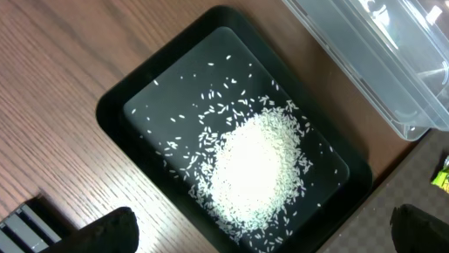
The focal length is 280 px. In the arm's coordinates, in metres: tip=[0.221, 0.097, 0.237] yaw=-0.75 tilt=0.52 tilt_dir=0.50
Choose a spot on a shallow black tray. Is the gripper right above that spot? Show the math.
Shallow black tray: pixel (159, 91)
Where the gripper would land: (223, 155)
Offset right in the image ≈ -0.075 m
Offset up in the image ≈ 0.073 m
Image right, in the arm's axes = (cos(yaw), sin(yaw)) = (cos(-0.75), sin(-0.75)) = (0.732, -0.682)
Image up, in the arm's axes = (-sin(yaw), cos(yaw)) = (0.682, 0.732)
Move = offset right * image right + offset up * image up = -0.075 * (0.732, -0.682) + 0.073 * (0.682, 0.732) = (-0.005, 0.105) m
Goal = tip + move = (0.221, 0.097) + (-0.005, 0.105) = (0.216, 0.202) m
Distance to move = sqrt((-0.005)^2 + 0.105^2) = 0.105 m
Lined up (within 0.02 m)? 0.105 >= 0.02, so no
